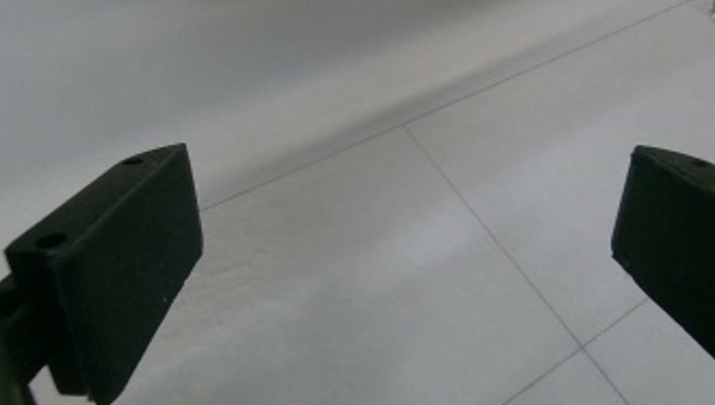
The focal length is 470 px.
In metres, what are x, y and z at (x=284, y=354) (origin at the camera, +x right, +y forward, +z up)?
(-0.019, 0.123, -0.040)

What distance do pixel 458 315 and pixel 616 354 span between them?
46 millimetres

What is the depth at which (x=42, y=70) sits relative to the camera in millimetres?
177

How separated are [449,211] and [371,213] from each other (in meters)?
0.025

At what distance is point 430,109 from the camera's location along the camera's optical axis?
172 millimetres

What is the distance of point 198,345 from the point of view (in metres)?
0.123

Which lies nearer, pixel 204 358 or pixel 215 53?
pixel 204 358

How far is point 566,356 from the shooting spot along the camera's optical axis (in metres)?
0.126

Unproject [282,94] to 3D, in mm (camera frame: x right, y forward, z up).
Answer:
(-27, 174, 40)

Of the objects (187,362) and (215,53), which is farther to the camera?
(215,53)

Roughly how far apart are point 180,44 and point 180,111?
0.037 m

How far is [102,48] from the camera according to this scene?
0.185 m

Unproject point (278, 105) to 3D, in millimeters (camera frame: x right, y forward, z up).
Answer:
(-28, 171, 35)

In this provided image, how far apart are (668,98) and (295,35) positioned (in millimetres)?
151

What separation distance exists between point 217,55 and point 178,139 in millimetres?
43

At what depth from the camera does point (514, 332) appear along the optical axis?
0.128 meters

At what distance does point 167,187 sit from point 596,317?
11.8 centimetres

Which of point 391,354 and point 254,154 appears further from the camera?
point 254,154

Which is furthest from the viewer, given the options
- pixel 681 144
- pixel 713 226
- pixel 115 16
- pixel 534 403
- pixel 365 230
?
pixel 115 16

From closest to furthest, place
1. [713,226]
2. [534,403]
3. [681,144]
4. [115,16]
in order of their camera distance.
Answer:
[713,226], [534,403], [681,144], [115,16]

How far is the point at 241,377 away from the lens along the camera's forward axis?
119mm

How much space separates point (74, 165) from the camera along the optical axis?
0.506 ft

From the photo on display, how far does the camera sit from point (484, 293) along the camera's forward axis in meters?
0.134
